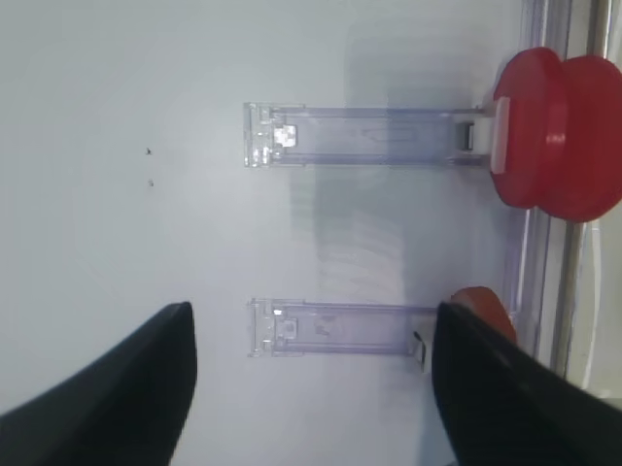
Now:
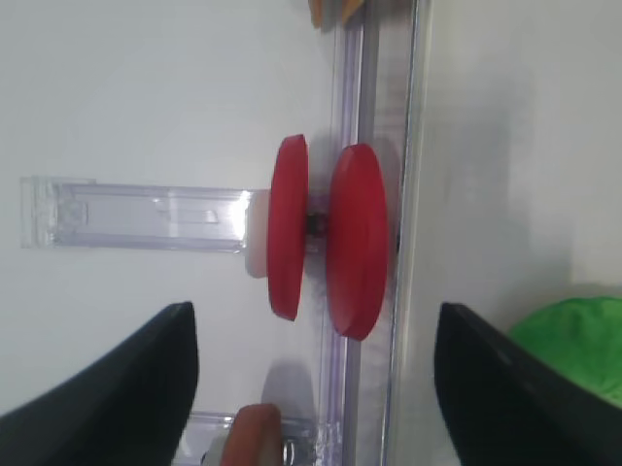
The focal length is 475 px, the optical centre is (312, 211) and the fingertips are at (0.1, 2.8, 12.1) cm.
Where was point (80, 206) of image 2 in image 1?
[290, 128]
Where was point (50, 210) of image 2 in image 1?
[267, 132]
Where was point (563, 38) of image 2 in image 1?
out of view
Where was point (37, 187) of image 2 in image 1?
[256, 112]
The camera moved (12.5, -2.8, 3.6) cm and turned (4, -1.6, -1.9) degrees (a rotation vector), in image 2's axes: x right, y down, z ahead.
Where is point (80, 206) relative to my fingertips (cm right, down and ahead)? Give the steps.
Same point in image 1: (290, 128)
Lens distortion: small
With the camera's turn undone = (290, 128) rotated by (-4, 1.6, 1.9) degrees = (306, 161)
Shift in x = 306 - 80 = 226 px
Pixels from centre = 306 - 312 = -6 px
Depth = (focal length * move right - pixels from centre * move ahead) / shift = (475 * 12.5 - (-6) * 3.6) / 226 = (5937.5 - (-21.6)) / 226 = 5959.1 / 226 = 26.4 cm
Right of the camera = (x - centre x) * depth / focal length = (80 - 312) * 26.4 / 475 = -12.9 cm
Down from the camera = (y - centre y) * depth / focal length = (206 - 211) * 26.4 / 475 = -0.3 cm
Offset = (right, down, depth) - fingertips = (-12.9, -0.3, 26.4) - (0.1, 2.8, 12.1) = (-13.0, -3.1, 14.3) cm
Is that point where the fingertips would close? no
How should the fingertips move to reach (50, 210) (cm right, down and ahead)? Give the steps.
Same point in image 1: (267, 132)
Lens distortion: small
With the camera's turn undone = (267, 132) rotated by (-4, 1.6, 1.9) degrees = (283, 165)
Shift in x = 283 - 50 = 233 px
Pixels from centre = 283 - 312 = -29 px
Depth = (focal length * move right - pixels from centre * move ahead) / shift = (475 * 12.5 - (-29) * 3.6) / 233 = (5937.5 - (-104.4)) / 233 = 6041.9 / 233 = 25.9 cm
Right of the camera ≈ -14.1 cm
Down from the camera ≈ -0.1 cm
Offset = (right, down, depth) - fingertips = (-14.1, -0.1, 25.9) - (0.1, 2.8, 12.1) = (-14.2, -2.9, 13.8) cm
Is that point where the fingertips would close? no
